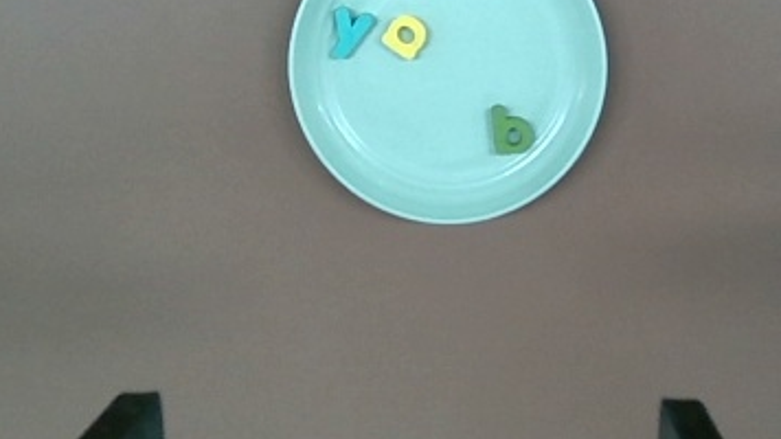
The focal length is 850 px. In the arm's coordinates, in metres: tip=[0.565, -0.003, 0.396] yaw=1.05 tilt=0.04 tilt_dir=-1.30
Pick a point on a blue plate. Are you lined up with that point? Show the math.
Blue plate: pixel (453, 110)
Spot straight below the gripper: (470, 112)
Gap right in the image ~ -0.012 m
Gap up in the image ~ 0.001 m
Image right, in the arm's axes = (cos(yaw), sin(yaw)) = (cos(1.05), sin(1.05)) = (0.498, 0.867)
Image up, in the arm's axes = (-sin(yaw), cos(yaw)) = (-0.867, 0.498)
Move = gap right * image right + gap up * image up = -0.012 * (0.498, 0.867) + 0.001 * (-0.867, 0.498) = (-0.007, -0.010) m
New position = tip + move = (0.565, -0.003) + (-0.007, -0.010) = (0.558, -0.013) m
Length of the move = sqrt((-0.007)**2 + (-0.010)**2) = 0.012 m
Lined up (within 0.02 m)? 0.012 < 0.02, so yes
